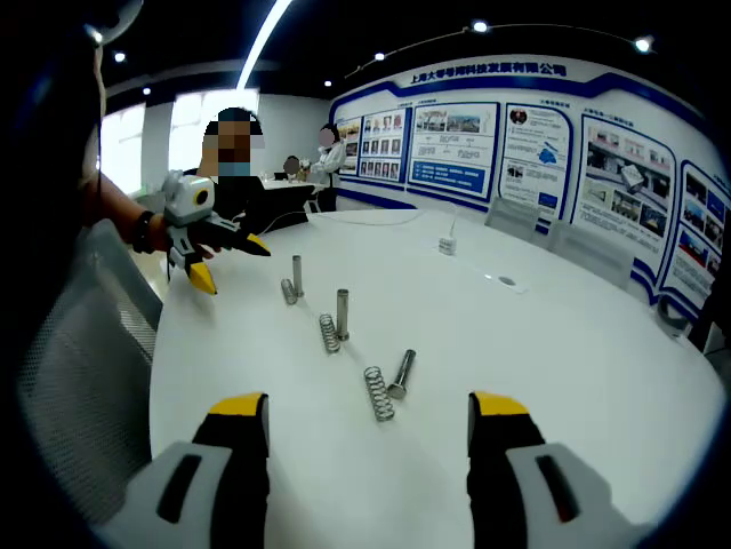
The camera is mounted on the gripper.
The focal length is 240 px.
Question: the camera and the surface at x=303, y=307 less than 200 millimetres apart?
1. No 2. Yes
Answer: 1. No

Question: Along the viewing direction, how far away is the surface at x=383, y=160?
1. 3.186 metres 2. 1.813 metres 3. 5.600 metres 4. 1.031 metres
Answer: 1. 3.186 metres

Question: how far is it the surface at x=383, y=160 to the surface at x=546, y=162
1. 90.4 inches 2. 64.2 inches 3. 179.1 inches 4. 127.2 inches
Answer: 1. 90.4 inches

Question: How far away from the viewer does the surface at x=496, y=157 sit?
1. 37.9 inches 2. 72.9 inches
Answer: 2. 72.9 inches

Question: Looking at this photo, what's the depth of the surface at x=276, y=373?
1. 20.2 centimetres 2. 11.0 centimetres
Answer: 1. 20.2 centimetres

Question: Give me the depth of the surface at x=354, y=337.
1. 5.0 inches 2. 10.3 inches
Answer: 2. 10.3 inches

